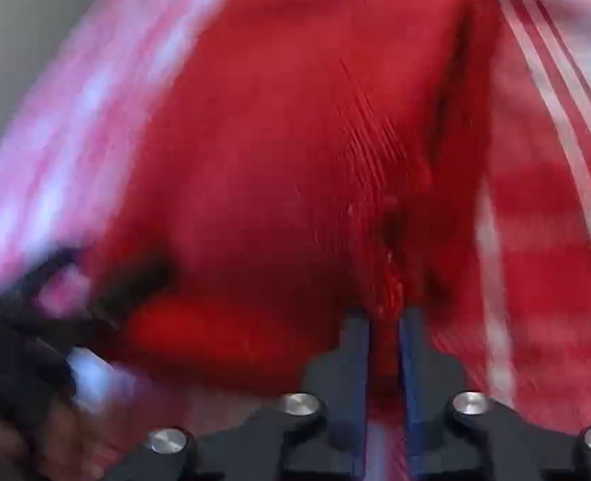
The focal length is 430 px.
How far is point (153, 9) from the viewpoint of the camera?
1.870 ft

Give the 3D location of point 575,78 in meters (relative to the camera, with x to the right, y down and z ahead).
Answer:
(0.132, -0.077, 0.164)

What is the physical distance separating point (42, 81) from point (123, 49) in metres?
0.46

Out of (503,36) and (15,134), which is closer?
(503,36)

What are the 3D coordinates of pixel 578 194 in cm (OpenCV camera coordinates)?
(10.7, -1.6, 13.8)

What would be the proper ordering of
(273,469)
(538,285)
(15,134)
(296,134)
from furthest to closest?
(15,134), (296,134), (538,285), (273,469)

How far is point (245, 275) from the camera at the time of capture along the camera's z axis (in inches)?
6.26

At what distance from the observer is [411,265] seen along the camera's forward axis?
13.7 centimetres

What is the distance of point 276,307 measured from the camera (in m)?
0.15

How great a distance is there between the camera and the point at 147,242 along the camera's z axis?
0.644 ft

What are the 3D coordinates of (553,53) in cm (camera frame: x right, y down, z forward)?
(12.9, -9.6, 17.7)

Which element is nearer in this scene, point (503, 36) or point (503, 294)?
point (503, 294)

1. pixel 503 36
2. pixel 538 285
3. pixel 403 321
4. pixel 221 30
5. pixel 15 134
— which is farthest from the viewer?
pixel 15 134

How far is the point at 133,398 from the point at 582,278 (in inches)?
8.69

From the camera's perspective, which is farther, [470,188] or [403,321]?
[470,188]

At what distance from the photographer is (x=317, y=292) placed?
143mm

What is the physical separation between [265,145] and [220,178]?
0.02 metres

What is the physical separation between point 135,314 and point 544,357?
0.16 meters

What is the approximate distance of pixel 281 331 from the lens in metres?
0.15

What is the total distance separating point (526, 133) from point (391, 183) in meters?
0.08

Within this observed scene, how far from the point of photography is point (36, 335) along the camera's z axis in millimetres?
157

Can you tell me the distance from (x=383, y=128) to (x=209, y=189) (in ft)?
0.25

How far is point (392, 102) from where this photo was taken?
142 mm
